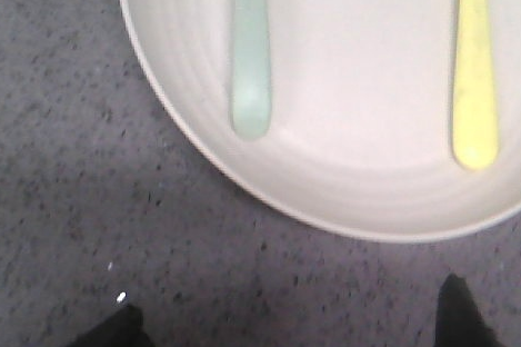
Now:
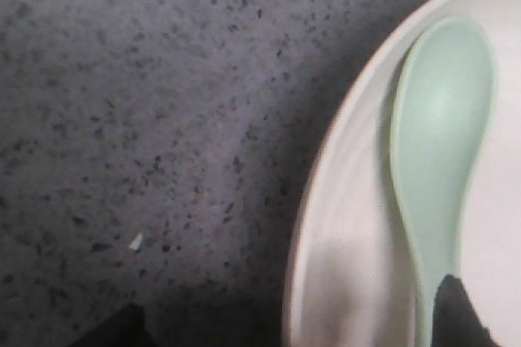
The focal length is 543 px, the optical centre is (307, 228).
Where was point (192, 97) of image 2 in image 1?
out of view
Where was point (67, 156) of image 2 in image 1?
out of view
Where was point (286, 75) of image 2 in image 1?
out of view
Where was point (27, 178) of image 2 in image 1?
out of view
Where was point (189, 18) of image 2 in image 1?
out of view
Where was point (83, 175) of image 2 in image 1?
out of view
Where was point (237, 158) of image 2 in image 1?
out of view
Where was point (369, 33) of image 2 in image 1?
out of view
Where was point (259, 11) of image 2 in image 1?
out of view
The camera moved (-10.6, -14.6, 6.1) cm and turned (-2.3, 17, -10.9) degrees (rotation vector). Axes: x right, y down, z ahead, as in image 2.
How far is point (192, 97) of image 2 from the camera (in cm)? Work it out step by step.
In image 1: out of view, so can't triangulate
Depth ≈ 14.9 cm
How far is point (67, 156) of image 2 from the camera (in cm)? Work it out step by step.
In image 1: out of view, so can't triangulate
Depth ≈ 13.1 cm
